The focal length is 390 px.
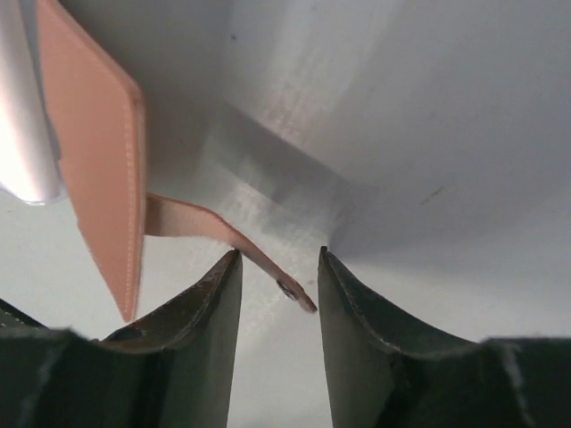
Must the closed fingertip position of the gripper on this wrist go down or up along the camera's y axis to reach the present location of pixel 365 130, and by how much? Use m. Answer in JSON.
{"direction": "up", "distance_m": 0.043}

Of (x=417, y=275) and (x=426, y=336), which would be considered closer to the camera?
(x=426, y=336)

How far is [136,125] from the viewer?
0.307 feet

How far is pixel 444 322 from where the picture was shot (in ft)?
0.508

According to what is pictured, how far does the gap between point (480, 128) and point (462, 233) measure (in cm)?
3.7

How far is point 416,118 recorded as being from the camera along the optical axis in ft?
0.364

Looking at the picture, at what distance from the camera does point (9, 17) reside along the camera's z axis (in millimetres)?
120

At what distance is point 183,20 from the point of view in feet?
0.386

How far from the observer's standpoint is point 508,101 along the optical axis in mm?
100

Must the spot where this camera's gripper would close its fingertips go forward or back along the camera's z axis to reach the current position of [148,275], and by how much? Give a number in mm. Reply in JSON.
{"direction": "forward", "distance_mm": 63}

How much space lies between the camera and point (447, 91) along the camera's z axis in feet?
0.341

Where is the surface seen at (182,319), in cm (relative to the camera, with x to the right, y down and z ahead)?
(-2.2, 2.3, 8.2)

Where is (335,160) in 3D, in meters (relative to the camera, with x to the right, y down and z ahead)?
(0.017, -0.018, 0.128)

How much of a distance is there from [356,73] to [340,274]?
59 millimetres

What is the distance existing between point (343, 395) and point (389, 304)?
0.079 ft

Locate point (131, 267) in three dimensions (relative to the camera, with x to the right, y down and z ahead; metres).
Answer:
(-0.050, 0.017, 0.124)

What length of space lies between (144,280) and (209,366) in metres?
0.150

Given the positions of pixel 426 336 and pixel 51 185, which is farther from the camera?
pixel 51 185

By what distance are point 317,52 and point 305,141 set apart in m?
0.029

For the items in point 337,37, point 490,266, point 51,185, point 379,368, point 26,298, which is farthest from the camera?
point 26,298

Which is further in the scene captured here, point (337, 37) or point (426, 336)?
point (337, 37)

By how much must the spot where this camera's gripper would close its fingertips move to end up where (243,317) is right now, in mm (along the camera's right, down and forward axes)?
(-20, 38, 54)

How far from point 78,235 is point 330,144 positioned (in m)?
0.162

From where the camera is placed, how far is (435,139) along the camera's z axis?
113 mm

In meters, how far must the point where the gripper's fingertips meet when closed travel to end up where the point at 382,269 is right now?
0.040

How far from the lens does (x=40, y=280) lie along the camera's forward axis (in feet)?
0.868

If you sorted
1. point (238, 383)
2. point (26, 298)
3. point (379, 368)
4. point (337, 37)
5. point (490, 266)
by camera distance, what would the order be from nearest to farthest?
point (379, 368) → point (337, 37) → point (490, 266) → point (238, 383) → point (26, 298)
